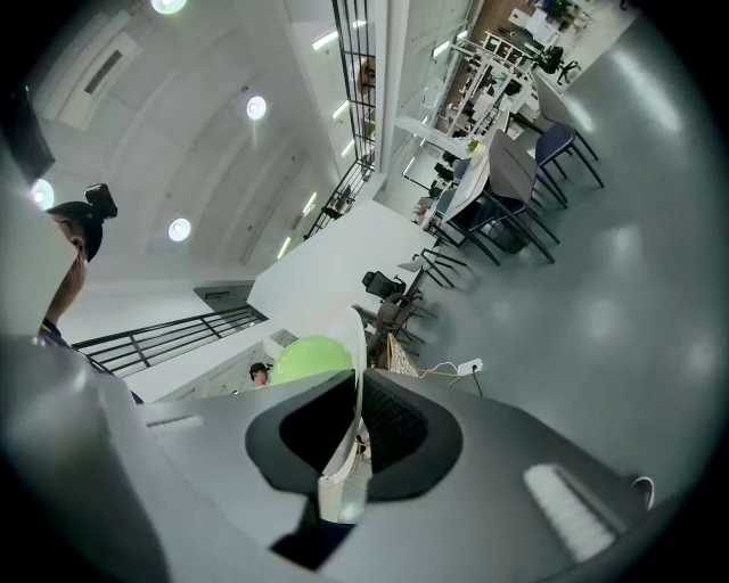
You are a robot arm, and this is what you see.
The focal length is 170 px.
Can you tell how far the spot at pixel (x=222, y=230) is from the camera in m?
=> around 5.05 m
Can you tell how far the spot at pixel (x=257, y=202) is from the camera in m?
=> around 5.80 m
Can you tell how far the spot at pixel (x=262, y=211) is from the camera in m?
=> around 6.25 m
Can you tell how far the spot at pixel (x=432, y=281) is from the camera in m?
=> around 3.21 m
